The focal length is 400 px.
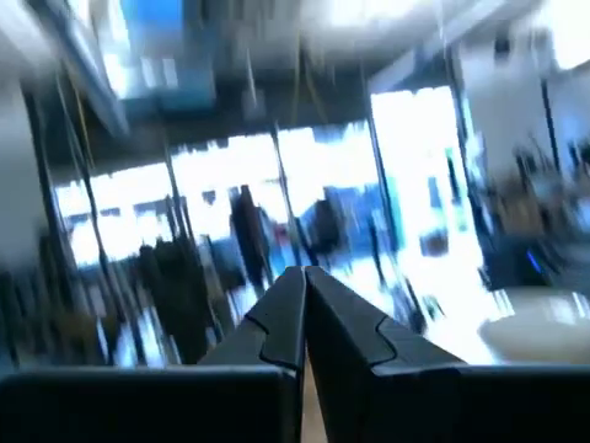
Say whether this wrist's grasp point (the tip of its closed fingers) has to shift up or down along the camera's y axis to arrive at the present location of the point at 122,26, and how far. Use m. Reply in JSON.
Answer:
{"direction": "up", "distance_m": 1.550}

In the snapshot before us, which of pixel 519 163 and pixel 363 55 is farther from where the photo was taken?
pixel 363 55

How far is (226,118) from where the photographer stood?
12.656ft

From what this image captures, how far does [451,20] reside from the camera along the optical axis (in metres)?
3.707

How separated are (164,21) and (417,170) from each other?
2606 millimetres

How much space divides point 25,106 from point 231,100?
69.29 inches

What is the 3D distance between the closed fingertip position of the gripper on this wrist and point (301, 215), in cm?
379.4

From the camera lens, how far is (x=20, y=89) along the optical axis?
2952 mm

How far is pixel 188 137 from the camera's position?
3739mm

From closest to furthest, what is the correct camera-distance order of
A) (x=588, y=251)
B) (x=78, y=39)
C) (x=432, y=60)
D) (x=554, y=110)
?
(x=78, y=39)
(x=588, y=251)
(x=554, y=110)
(x=432, y=60)

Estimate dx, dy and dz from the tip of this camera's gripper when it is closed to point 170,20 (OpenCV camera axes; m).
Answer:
(-1.013, -1.638, 3.042)

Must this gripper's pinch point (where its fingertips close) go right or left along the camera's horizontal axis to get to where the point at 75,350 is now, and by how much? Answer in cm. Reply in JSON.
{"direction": "left", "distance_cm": 94.4}

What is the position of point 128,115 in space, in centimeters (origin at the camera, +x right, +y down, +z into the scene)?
(-153.9, -98.1, 360.2)

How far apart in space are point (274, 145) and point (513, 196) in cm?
218.9

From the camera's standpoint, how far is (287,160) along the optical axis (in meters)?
3.927

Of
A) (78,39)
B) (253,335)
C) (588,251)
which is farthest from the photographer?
(588,251)

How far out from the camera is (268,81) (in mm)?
3932

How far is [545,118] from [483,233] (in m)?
1.098

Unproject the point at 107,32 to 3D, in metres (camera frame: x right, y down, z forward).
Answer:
(-1.473, -1.481, 3.037)

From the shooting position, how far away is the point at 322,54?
399.5 cm

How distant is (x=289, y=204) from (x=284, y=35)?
1565mm

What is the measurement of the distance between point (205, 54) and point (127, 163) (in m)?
1.215

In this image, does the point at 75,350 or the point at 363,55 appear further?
the point at 363,55

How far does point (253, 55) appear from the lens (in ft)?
12.333

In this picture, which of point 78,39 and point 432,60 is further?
point 432,60

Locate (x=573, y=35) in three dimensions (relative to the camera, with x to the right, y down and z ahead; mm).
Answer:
(2348, -1574, 3471)

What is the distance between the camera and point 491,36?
3.745 metres
